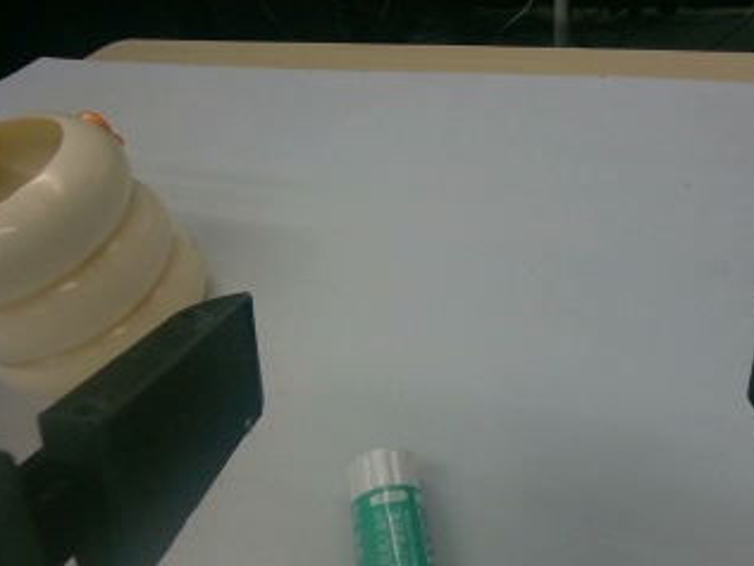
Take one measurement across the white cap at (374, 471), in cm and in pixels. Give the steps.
Physical size: about 2.3 cm
Edges: (350, 477), (412, 462)
Apparent size = sqrt((412 - 350)^2 + (477 - 462)^2) = 64 px
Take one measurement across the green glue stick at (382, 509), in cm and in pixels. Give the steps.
Physical size: about 2.2 cm
Edges: (354, 512), (420, 505)
Apparent size = sqrt((420 - 354)^2 + (512 - 505)^2) = 66 px
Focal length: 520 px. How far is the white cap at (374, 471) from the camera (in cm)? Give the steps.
Distance = focal length * physical size / apparent size = 520 * 2.3 / 64 = 18.7 cm
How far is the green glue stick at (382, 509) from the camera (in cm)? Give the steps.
Distance = focal length * physical size / apparent size = 520 * 2.2 / 66 = 17.3 cm
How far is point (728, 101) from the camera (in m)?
0.34
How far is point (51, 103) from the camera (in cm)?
47.5
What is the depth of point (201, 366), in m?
0.07
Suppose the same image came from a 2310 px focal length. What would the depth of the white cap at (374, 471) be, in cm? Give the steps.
Distance = focal length * physical size / apparent size = 2310 * 2.3 / 64 = 83.0 cm
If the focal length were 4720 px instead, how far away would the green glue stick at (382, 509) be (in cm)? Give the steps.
Distance = focal length * physical size / apparent size = 4720 * 2.2 / 66 = 157.3 cm
